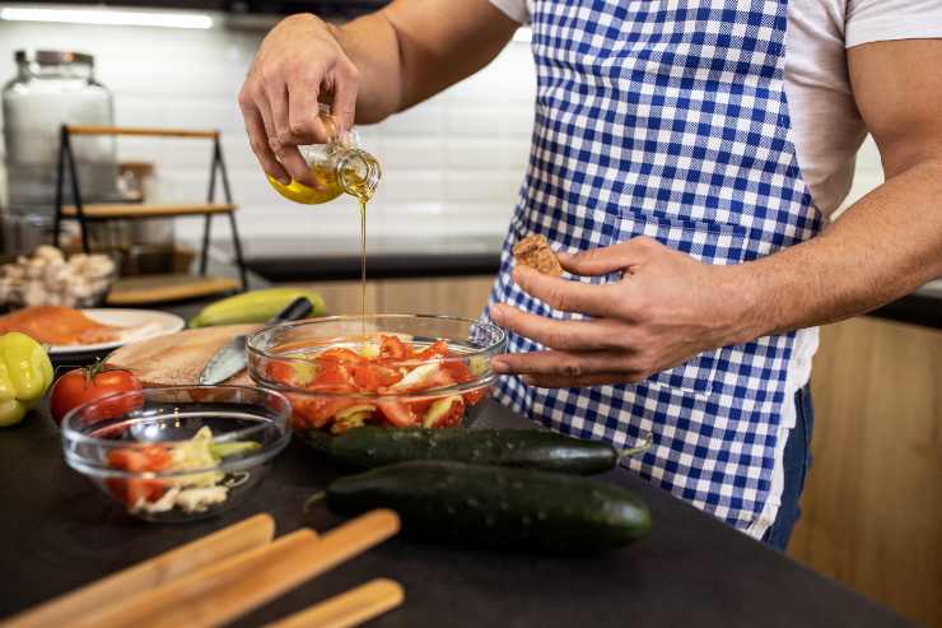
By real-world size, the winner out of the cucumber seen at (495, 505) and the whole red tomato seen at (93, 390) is the cucumber.
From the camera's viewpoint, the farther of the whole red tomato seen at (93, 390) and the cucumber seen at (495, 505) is the whole red tomato.
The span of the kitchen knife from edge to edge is 2.9 centimeters.
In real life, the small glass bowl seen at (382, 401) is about 18.0 centimeters long.
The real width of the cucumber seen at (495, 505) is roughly 5.0 centimeters.
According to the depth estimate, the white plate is 154.6 centimeters from the camera.
